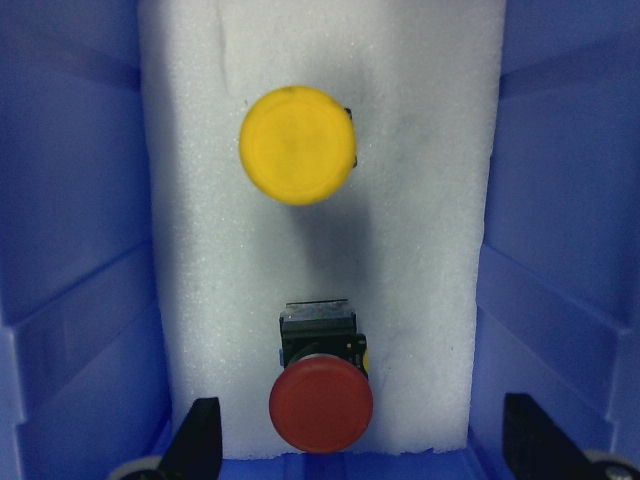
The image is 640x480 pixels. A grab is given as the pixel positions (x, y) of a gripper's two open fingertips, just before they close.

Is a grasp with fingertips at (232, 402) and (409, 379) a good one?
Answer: Yes

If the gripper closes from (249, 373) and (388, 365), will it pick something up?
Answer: Yes

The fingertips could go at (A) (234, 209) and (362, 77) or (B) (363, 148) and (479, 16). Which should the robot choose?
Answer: A

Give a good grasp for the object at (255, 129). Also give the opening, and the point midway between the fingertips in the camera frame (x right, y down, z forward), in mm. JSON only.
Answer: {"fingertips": [[292, 225], [306, 64]], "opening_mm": 61, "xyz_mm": [-9, -36, 178]}

